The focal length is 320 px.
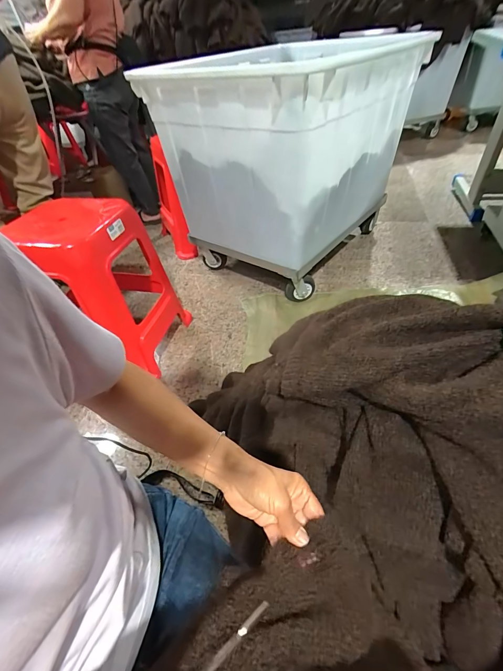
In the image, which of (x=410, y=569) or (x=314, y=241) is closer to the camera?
(x=410, y=569)

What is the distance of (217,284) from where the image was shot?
5.011 feet

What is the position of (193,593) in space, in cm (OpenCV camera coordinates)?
(-6.2, 27.8, 34.6)

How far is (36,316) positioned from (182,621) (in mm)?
334

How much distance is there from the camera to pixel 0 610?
6.99 inches

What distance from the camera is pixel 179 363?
1167 mm

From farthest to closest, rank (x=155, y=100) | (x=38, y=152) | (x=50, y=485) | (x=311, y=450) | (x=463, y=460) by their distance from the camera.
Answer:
(x=38, y=152) → (x=155, y=100) → (x=311, y=450) → (x=463, y=460) → (x=50, y=485)

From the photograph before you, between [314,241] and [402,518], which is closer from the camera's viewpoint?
[402,518]

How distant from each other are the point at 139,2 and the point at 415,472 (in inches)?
111.57

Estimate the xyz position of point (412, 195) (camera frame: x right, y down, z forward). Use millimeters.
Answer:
(1078, -938, 2146)

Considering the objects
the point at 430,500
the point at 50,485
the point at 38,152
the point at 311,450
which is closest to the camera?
the point at 50,485

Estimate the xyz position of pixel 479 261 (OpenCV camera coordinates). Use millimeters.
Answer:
(1092, -356, 1542)

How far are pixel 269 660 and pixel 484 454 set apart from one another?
0.325 meters

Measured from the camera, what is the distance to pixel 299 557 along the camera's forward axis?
35.0 centimetres

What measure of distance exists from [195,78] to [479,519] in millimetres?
1175

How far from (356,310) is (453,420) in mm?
221

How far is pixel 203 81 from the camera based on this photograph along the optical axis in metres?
0.900

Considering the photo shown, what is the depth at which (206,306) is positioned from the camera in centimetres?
140.2

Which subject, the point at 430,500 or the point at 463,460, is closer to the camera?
the point at 463,460

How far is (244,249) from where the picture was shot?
1.354m

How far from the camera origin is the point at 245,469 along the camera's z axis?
1.190 feet

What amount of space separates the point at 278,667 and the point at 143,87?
4.750 ft

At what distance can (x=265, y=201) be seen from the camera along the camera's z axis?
1.097 metres
